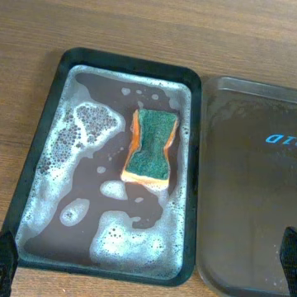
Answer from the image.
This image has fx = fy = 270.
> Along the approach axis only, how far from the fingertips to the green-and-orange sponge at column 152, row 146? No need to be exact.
22 cm
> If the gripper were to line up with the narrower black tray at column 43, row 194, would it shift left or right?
left
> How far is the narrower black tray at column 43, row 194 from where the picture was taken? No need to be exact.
29 cm
